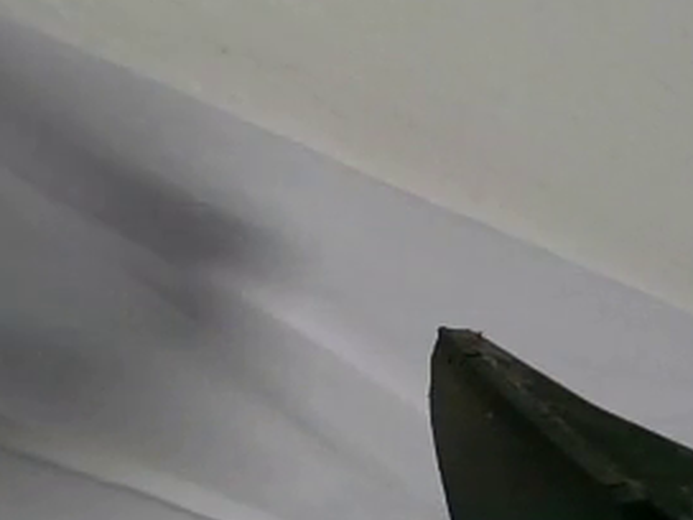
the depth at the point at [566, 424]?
roughly 10.7 centimetres
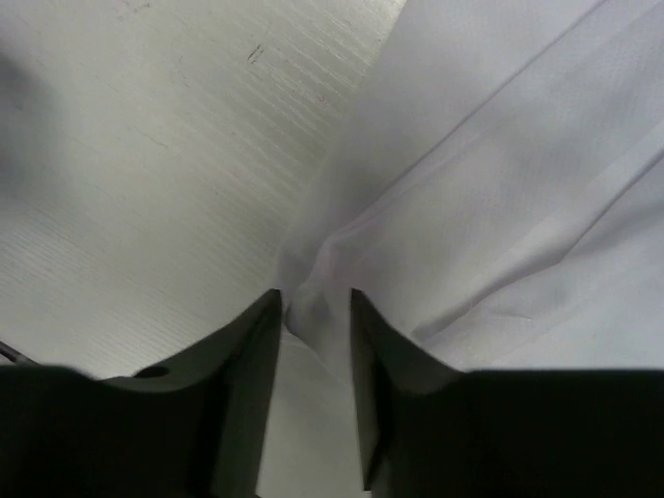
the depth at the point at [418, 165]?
roughly 13.8 centimetres
